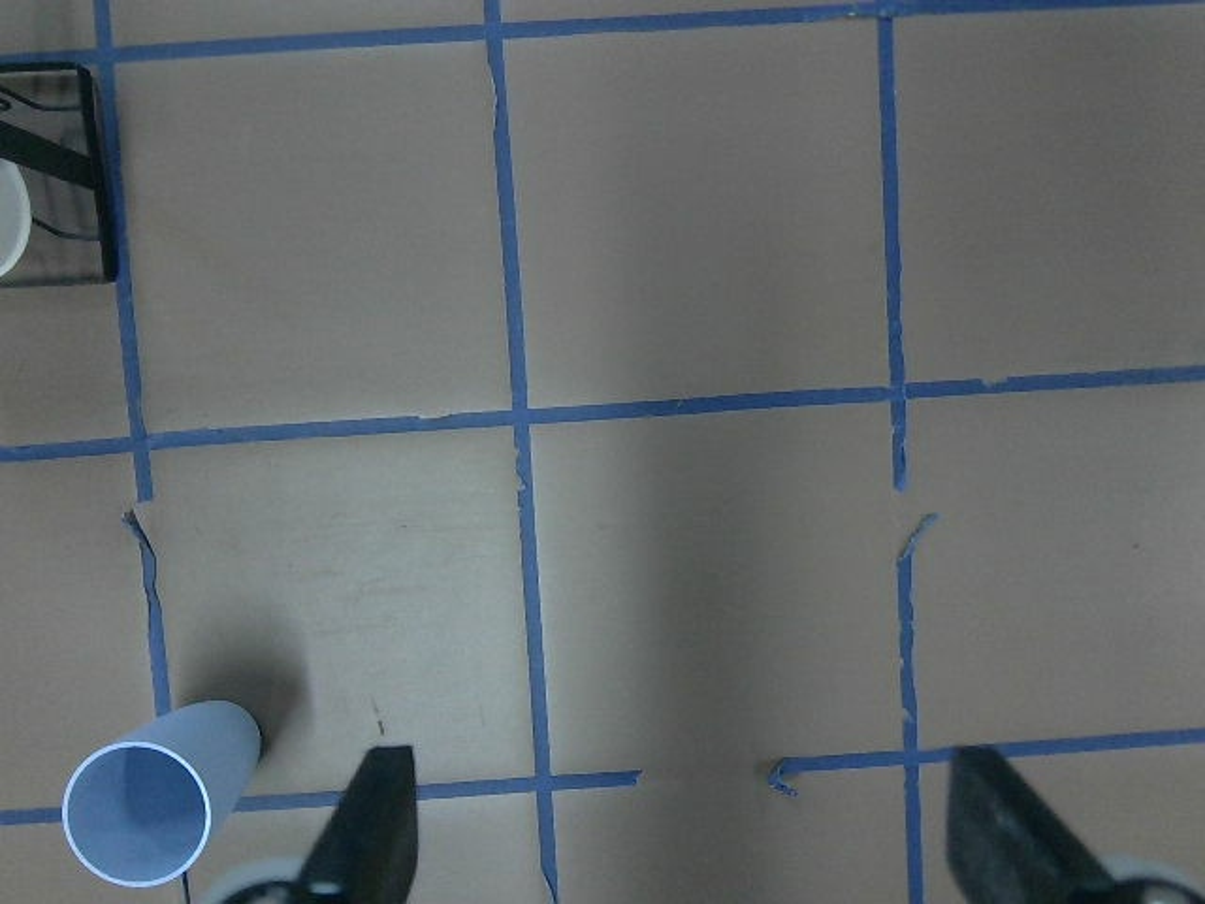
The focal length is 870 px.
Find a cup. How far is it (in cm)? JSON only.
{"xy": [147, 799], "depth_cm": 50.9}
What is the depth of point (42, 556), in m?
0.548
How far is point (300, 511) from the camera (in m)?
0.550
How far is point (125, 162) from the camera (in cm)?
53.4
